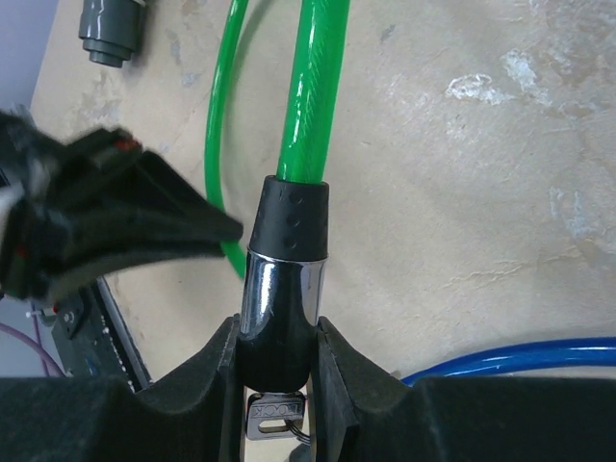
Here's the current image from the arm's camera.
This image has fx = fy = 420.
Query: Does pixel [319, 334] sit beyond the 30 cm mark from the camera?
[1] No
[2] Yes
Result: 1
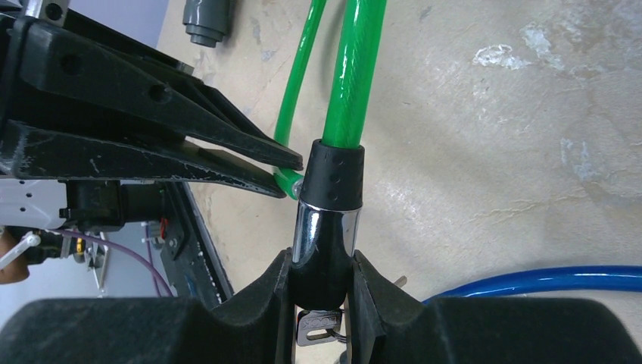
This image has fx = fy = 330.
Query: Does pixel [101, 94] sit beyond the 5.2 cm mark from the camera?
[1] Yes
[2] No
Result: 1
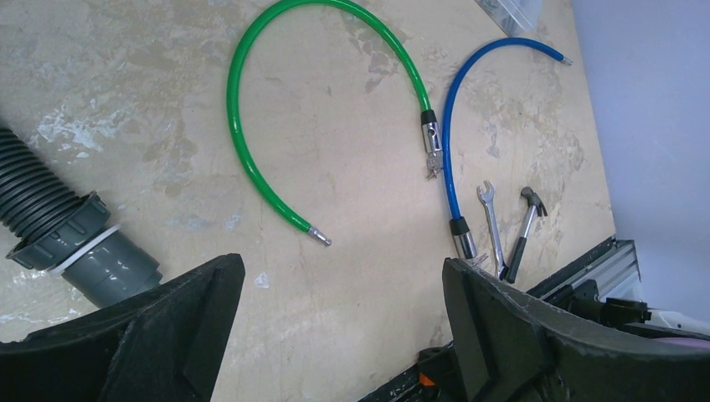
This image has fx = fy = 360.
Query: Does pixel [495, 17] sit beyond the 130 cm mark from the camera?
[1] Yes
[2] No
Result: 2
